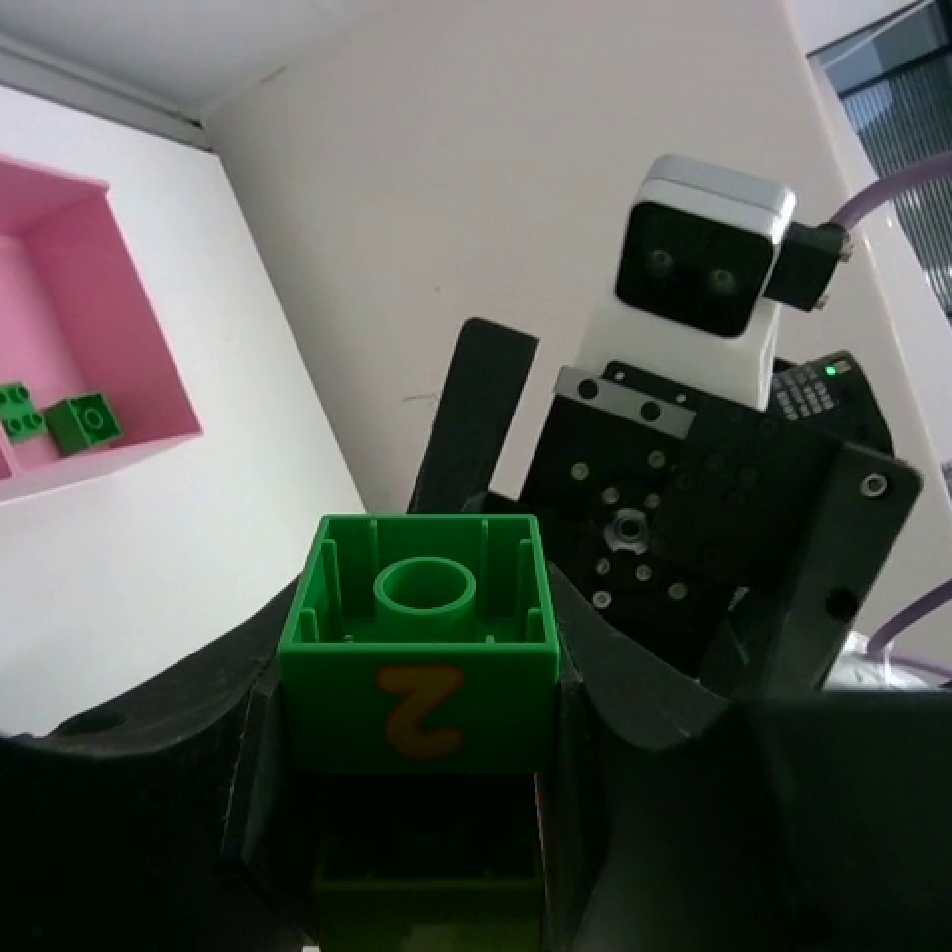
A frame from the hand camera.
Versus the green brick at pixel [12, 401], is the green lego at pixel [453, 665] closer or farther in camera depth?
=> Closer.
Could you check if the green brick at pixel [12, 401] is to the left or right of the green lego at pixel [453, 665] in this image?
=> Left.
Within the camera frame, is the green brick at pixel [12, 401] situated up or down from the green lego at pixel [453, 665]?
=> Up.
